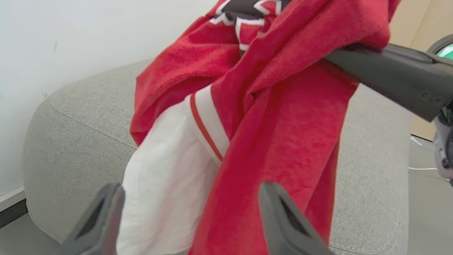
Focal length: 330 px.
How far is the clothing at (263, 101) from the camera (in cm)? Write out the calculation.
Real size ≈ 11.9 cm
Endpoints: (148, 66), (341, 126)
Size in pixels = √((341 - 148)² + (126 - 66)²) = 202 px
Depth = focal length · real size / size in pixels = 330 · 11.9 / 202 = 19.4 cm
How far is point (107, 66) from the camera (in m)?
0.79
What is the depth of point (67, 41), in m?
0.66
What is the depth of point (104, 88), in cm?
51.4
